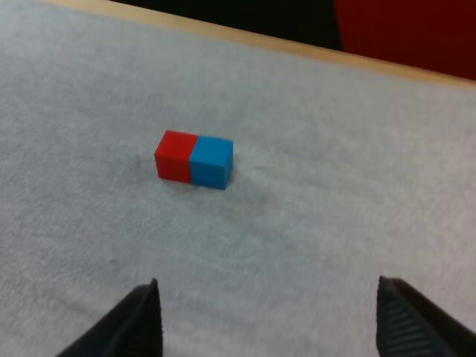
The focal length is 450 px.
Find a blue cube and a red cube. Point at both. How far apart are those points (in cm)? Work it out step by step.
Blue cube: at (212, 154), depth ≈ 49.3 cm
Red cube: at (175, 146), depth ≈ 49.9 cm
Difference in the image plane ≈ 4.1 cm
Depth difference = 49.9 - 49.3 = 0.6 cm
Total distance = √(difference in the image plane² + depth difference²) = √(4.1² + 0.6²) = 4.1 cm
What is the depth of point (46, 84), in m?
0.629
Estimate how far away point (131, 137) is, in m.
0.565
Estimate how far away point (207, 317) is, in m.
0.417
